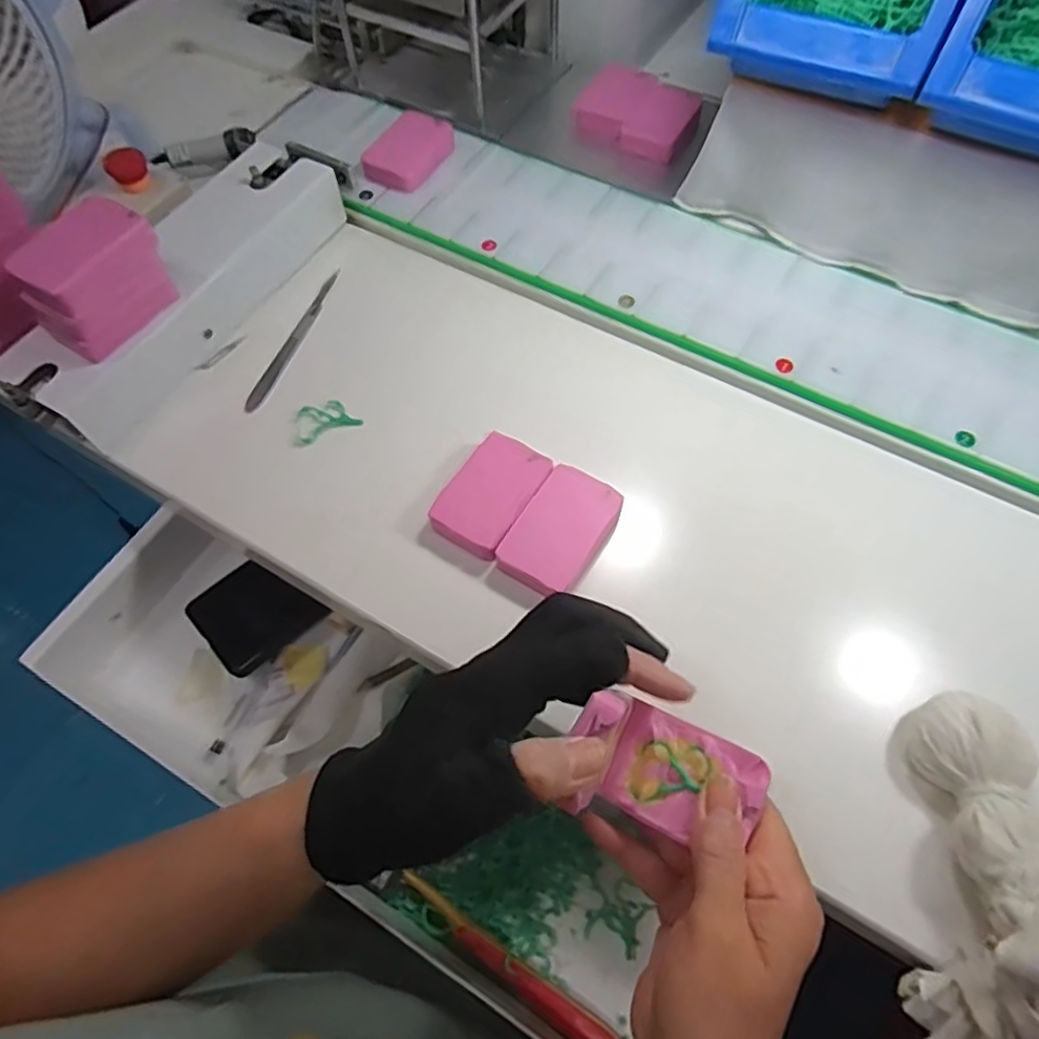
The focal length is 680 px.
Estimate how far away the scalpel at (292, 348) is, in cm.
47.7
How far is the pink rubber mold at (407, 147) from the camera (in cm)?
54.2
